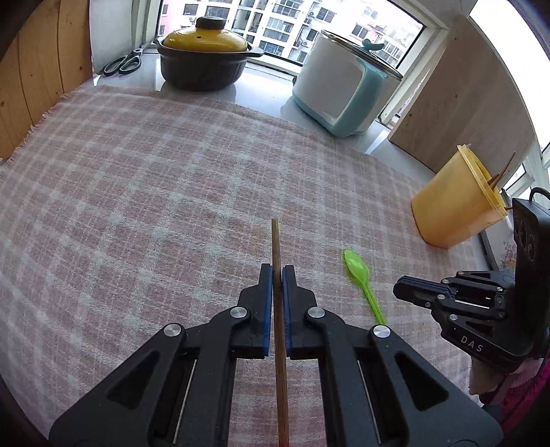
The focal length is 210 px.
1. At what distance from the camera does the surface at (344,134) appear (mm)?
298 millimeters.
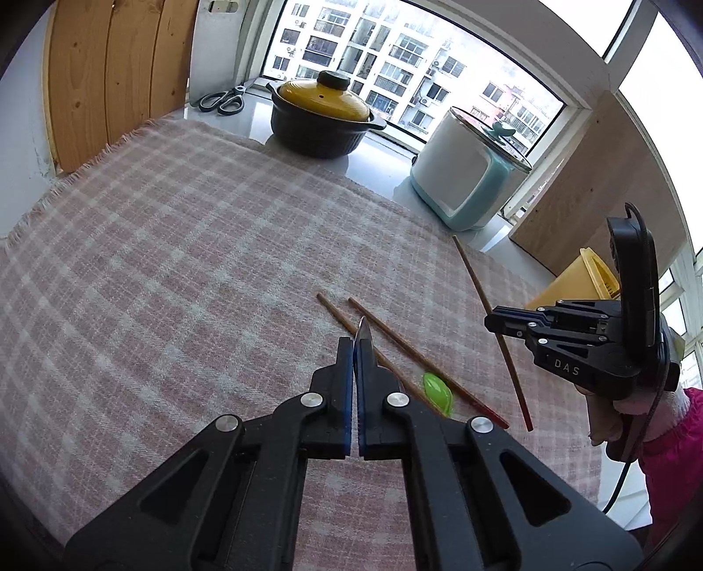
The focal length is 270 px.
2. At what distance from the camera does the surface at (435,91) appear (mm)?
450 millimeters.
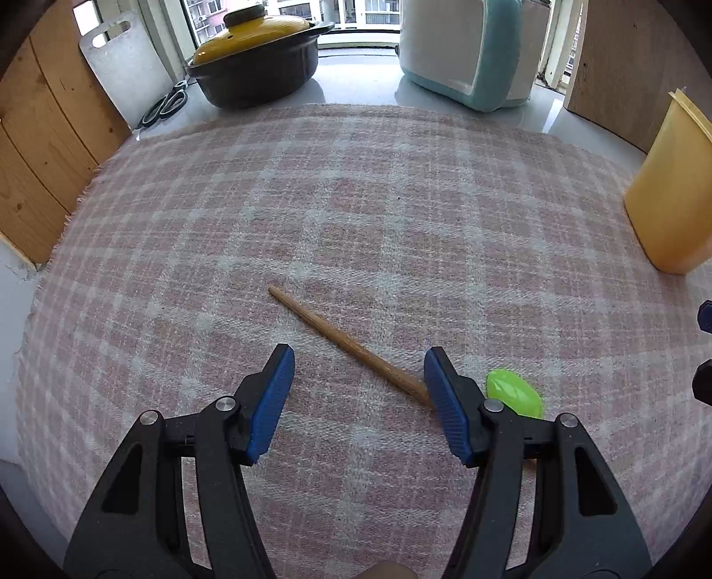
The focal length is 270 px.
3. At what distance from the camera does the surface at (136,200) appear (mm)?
198 millimeters.
